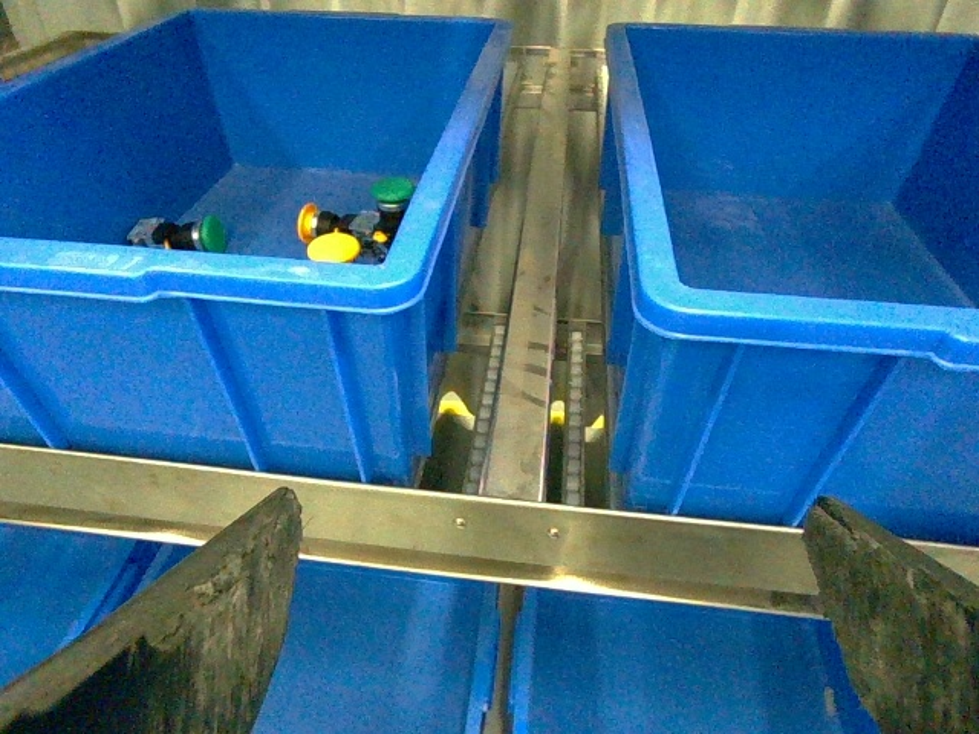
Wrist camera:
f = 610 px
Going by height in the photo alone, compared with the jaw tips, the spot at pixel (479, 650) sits lower.
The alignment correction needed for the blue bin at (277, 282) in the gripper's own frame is 4.0 inches left and 1.1 inches down.
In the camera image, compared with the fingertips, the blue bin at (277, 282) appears higher.
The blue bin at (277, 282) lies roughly 8.0 inches from the fingertips.
